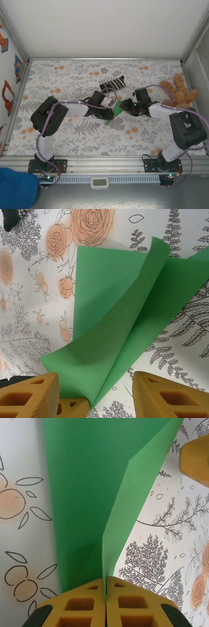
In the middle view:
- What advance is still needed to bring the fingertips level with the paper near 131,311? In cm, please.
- about 1.2 centimetres
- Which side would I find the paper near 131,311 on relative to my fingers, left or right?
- right
